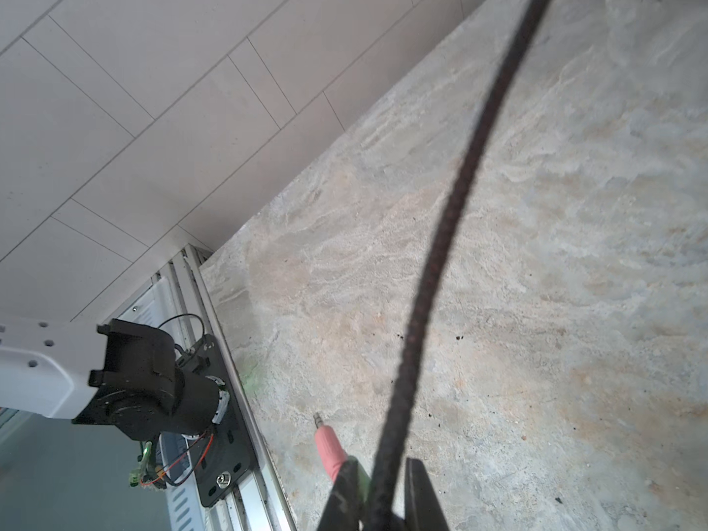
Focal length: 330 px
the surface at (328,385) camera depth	0.365 meters
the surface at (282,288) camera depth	0.475 meters
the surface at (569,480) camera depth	0.229 meters
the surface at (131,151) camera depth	0.529 meters
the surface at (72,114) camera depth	0.480 meters
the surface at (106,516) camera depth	0.414 meters
